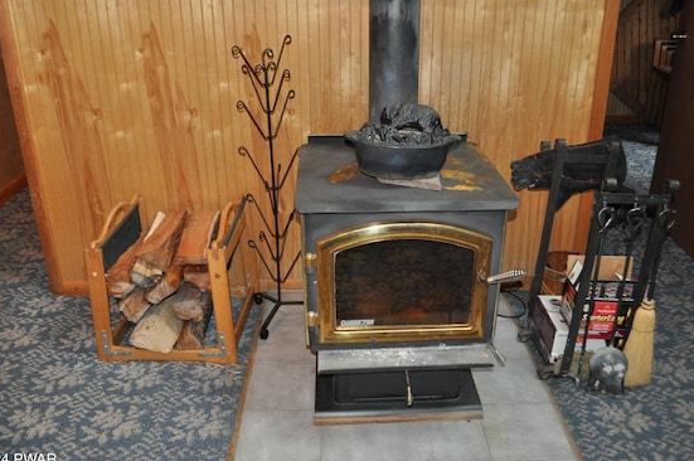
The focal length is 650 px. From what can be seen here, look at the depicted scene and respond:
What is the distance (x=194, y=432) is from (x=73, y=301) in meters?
1.10

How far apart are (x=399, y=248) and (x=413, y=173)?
0.24 m

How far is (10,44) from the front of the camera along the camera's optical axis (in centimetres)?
248

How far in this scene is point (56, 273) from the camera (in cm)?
294

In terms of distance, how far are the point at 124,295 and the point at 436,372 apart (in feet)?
3.90

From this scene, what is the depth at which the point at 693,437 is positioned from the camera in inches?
82.2

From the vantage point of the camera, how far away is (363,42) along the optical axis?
2482 millimetres

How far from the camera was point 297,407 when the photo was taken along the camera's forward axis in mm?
2274

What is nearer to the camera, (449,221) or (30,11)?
(449,221)

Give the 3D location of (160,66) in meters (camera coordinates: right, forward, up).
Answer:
(-0.72, 2.53, 0.63)

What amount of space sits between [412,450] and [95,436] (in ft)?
3.36

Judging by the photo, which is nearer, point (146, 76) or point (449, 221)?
point (449, 221)

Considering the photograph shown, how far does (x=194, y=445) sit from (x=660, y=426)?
1.52 m

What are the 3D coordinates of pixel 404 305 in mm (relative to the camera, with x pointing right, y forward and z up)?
(188, 2120, -242)

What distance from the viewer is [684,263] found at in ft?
10.5

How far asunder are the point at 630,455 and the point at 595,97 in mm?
1350

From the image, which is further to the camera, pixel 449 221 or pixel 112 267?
pixel 112 267

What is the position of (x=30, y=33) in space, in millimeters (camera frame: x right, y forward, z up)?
(-1181, 2470, 738)

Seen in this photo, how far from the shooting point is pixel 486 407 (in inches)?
88.8

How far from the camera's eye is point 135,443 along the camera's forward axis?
6.97ft

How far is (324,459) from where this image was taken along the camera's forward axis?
6.70 ft
